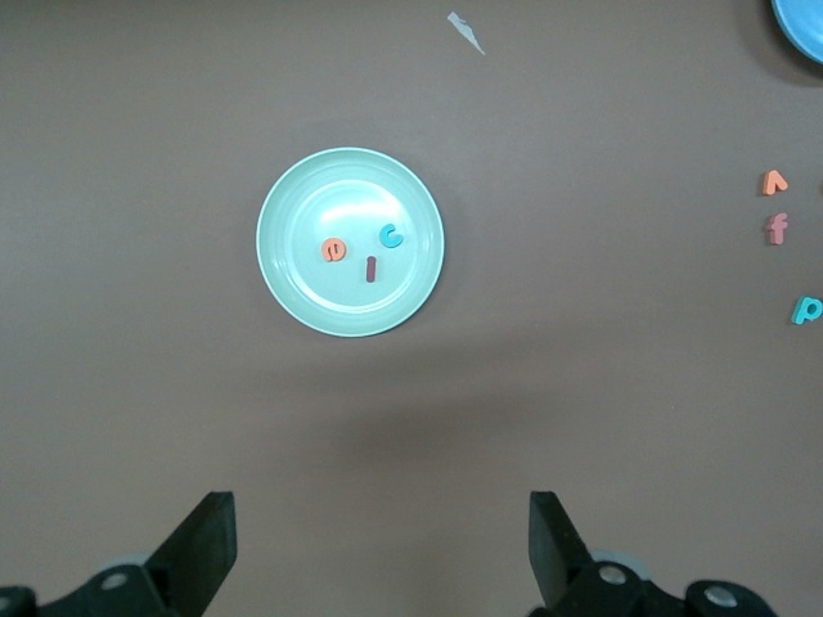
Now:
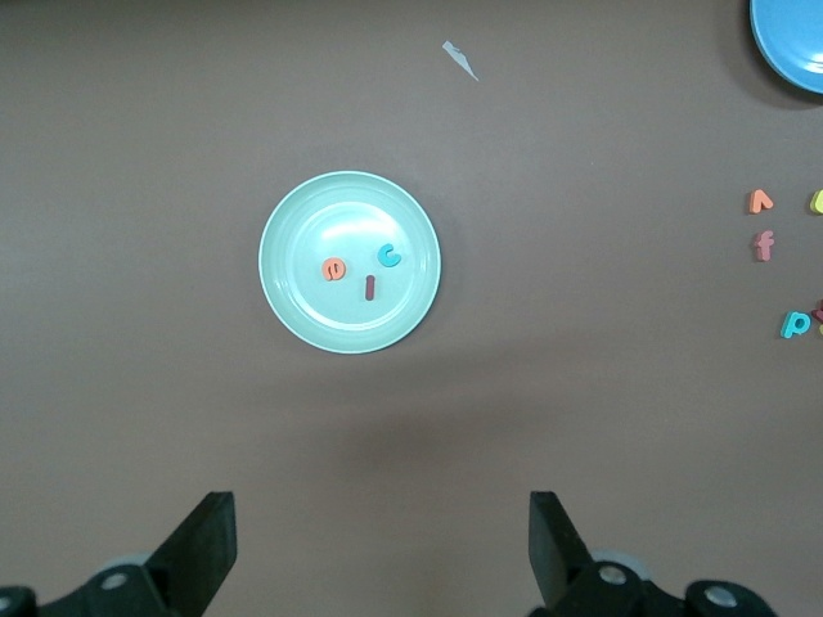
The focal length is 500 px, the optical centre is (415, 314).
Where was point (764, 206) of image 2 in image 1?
[778, 187]
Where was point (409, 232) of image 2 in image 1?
[412, 211]
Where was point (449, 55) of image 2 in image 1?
[454, 27]
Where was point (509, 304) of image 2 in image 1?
[514, 287]
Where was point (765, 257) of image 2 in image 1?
[778, 241]
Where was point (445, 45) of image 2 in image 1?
[450, 16]
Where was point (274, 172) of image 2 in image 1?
[272, 149]
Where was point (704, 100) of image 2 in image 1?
[719, 77]
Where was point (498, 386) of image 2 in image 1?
[501, 371]
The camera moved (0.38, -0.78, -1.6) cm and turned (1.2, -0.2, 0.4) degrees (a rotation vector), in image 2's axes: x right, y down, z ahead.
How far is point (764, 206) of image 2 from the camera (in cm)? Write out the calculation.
Same point in image 1: (778, 187)
Lens distortion: small
Corrected for the turn = (778, 187) rotated by (-1.2, 0.2, -0.4) degrees = (778, 195)
Disparity in x = 778 − 764 = 14 px
Pixels from centre = 778 − 415 = 363 px
Depth = (focal length × move right − pixels from centre × move ahead) ÷ disparity = (500 × 0.38 − 363 × (-1.6)) ÷ 14 = (190 − (-580.8)) ÷ 14 = 770.8 ÷ 14 = 55.1 cm
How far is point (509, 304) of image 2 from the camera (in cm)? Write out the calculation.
Same point in image 1: (514, 287)
Lens distortion: small
Corrected for the turn = (514, 287) rotated by (-1.2, 0.2, -0.4) degrees = (516, 297)
Disparity in x = 516 − 509 = 7 px, too small to triangulate
Depth by eye ≈ 56.9 cm
